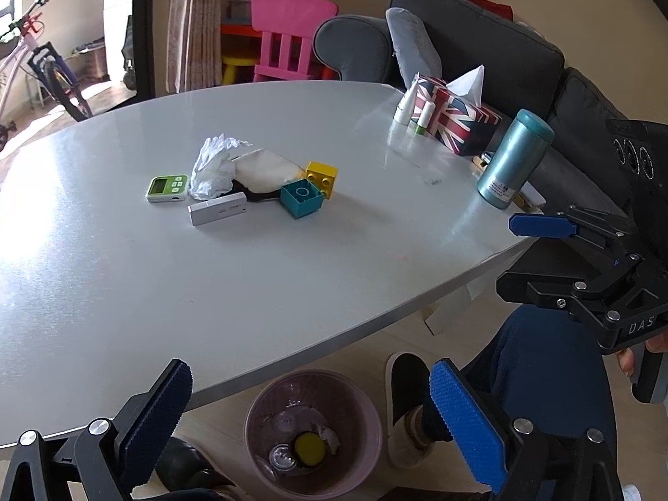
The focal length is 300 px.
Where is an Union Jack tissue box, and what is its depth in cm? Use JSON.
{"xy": [452, 114], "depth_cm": 42.6}
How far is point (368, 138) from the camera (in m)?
0.424
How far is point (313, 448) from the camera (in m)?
0.534
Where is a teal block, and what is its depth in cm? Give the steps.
Position in the image: (302, 199)
Opposite edges: (282, 205), (321, 191)
Apparent size = √((321 - 282)² + (205 - 191)²) = 41 px
Real size ≈ 4.2 cm
Depth = focal length × real size / apparent size = 300 × 4.2 / 41 = 30.7 cm
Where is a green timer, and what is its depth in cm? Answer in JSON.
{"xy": [167, 188], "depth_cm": 28.0}
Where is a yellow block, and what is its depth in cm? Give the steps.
Position in the image: (321, 177)
Opposite edges: (304, 174), (334, 184)
Apparent size = √((334 - 304)² + (184 - 174)²) = 32 px
Real size ≈ 3.3 cm
Depth = focal length × real size / apparent size = 300 × 3.3 / 32 = 30.9 cm
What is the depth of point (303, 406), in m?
0.591
